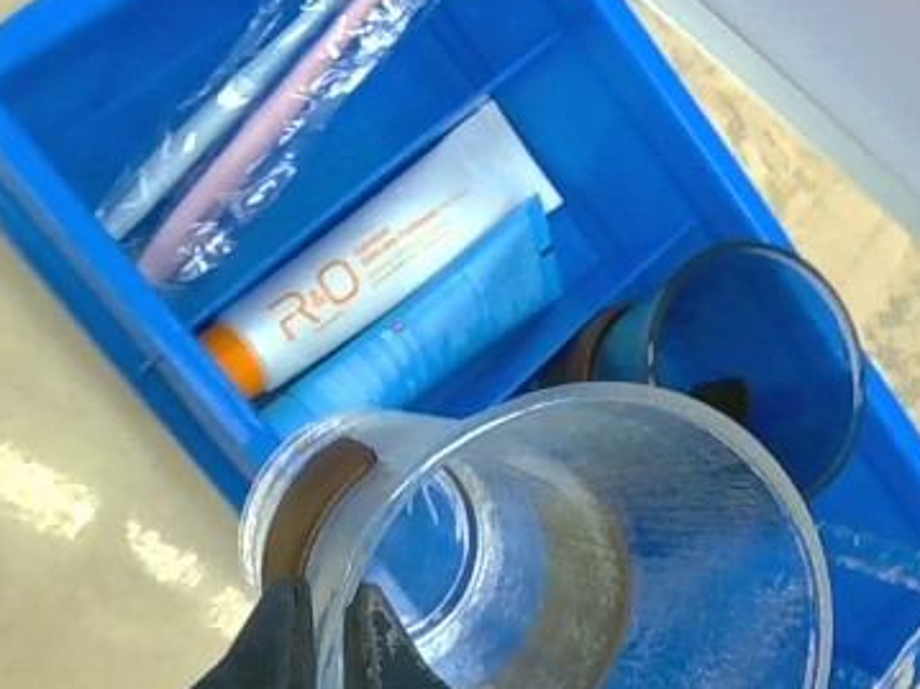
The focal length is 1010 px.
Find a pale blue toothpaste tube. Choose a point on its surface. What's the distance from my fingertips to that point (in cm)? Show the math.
Where the fingertips would meet: at (331, 601), depth ≈ 14.9 cm
Pale blue toothpaste tube: at (506, 277), depth ≈ 37.8 cm
Forward = object depth - fingertip depth = 37.8 - 14.9 = 22.9 cm
Right of the fingertips ≈ 6.3 cm
Down from the fingertips ≈ -9.3 cm
Straight-line distance = √(forward² + right² + down²) = √(22.9² + 6.3² + (-9.3)²) = 25.5 cm
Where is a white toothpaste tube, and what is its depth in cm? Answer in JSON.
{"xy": [477, 175], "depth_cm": 38.4}
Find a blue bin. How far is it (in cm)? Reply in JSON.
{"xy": [67, 93], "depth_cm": 31.1}
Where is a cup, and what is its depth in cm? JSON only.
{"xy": [595, 559], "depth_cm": 18.7}
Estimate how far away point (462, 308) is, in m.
0.37
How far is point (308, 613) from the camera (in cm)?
12.8
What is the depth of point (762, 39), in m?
0.47
